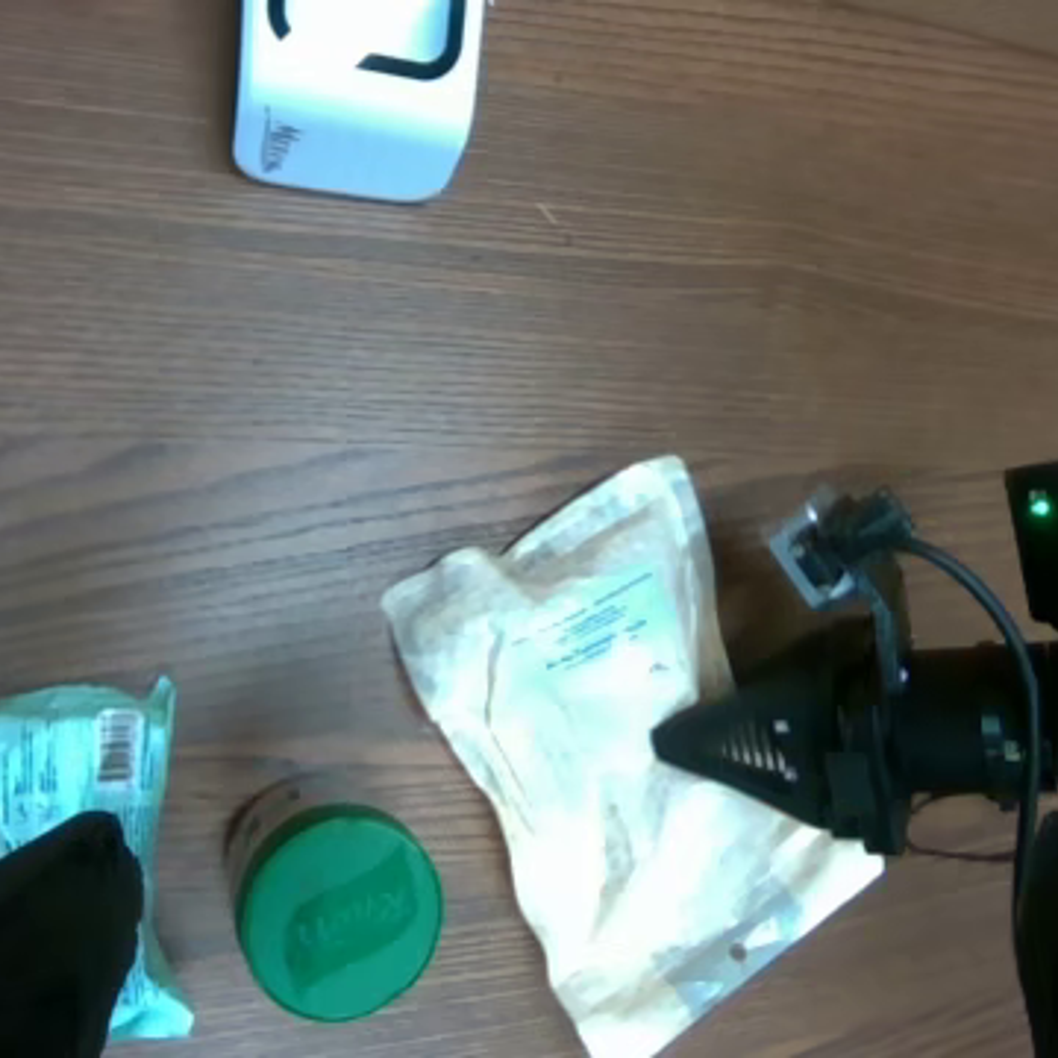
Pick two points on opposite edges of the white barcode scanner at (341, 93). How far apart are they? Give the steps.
Physical size: about 8.6 cm
Endpoints: (241, 87), (473, 103)
Size in pixels = sqrt((473 - 241)^2 + (103 - 87)^2) = 233 px
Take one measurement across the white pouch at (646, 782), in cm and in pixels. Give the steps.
Physical size: about 22.4 cm
Endpoints: (524, 538), (745, 980)
Size in pixels = sqrt((745 - 524)^2 + (980 - 538)^2) = 494 px
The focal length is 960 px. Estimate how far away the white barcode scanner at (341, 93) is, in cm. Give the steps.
Depth = focal length * physical size / size in pixels = 960 * 8.6 / 233 = 35.4 cm
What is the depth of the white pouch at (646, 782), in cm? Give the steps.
Depth = focal length * physical size / size in pixels = 960 * 22.4 / 494 = 43.5 cm
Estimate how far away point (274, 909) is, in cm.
30.0
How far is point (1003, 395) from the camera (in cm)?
53.7
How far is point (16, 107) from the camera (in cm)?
36.8
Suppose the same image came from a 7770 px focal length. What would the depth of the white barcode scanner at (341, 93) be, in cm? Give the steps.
Depth = focal length * physical size / size in pixels = 7770 * 8.6 / 233 = 286.8 cm
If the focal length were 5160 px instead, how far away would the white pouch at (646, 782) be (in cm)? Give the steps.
Depth = focal length * physical size / size in pixels = 5160 * 22.4 / 494 = 234.0 cm
